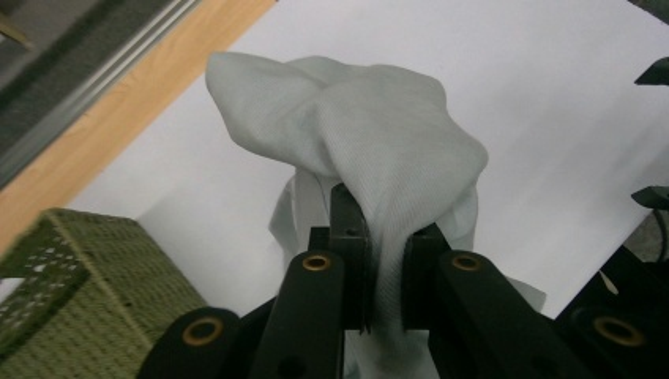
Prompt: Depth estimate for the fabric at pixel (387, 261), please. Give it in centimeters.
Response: 8.8

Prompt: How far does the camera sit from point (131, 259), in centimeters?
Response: 34.1

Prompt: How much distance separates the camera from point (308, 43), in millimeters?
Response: 432

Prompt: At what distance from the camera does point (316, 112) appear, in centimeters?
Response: 10.5

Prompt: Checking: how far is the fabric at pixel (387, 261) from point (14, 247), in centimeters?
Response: 36.2

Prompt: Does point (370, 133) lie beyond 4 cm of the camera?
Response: Yes

